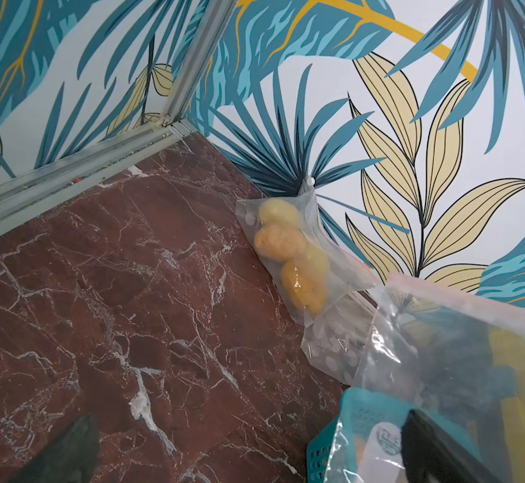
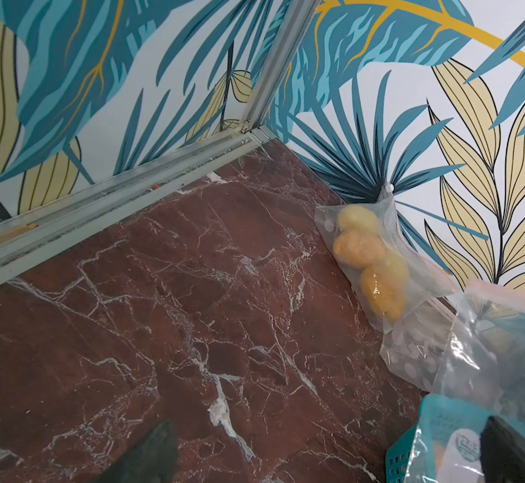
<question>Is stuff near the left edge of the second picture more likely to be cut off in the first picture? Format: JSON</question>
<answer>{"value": "yes"}</answer>
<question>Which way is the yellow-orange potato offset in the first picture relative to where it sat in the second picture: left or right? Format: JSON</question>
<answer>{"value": "left"}</answer>
